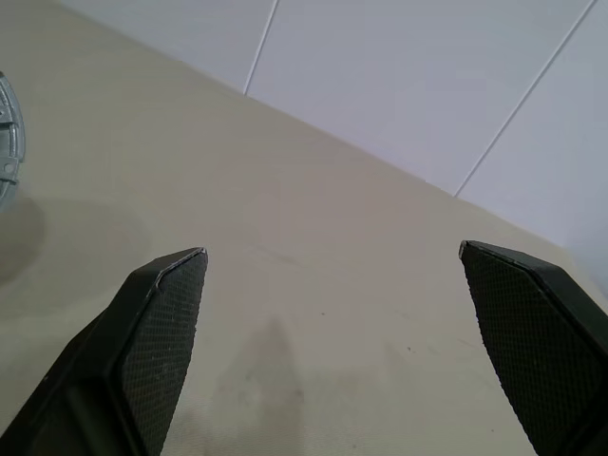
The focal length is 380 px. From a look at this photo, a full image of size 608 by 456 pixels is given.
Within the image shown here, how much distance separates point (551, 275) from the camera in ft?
0.237

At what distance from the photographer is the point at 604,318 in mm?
63

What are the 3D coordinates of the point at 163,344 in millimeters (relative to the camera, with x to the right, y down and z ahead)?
(-26, 23, 73)

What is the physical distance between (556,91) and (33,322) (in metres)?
0.646

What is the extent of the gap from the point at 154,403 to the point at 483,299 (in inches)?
3.02

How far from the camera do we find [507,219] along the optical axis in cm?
62.3

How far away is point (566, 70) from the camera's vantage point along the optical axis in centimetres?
50.8

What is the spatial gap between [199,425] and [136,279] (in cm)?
10.0

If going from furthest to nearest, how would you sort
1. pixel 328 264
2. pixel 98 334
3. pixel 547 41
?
pixel 547 41
pixel 328 264
pixel 98 334

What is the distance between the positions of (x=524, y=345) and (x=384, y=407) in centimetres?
13.5

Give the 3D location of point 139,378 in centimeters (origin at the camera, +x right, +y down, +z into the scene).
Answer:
(-2.7, 2.5, 6.3)

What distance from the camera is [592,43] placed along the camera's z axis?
488 millimetres

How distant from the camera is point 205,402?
155mm

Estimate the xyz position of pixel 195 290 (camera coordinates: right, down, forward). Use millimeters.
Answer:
(-26, 16, 94)

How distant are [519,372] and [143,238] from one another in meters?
0.203

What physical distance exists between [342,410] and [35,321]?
5.59 inches

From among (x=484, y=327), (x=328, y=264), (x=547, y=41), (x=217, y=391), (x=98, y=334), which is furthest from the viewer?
(x=547, y=41)

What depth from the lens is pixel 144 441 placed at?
65 millimetres

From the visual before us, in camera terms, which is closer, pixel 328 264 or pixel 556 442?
pixel 556 442

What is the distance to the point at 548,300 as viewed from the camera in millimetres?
68

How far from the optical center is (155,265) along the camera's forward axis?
7.9 centimetres

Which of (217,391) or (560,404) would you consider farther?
(217,391)

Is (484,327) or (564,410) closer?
(564,410)
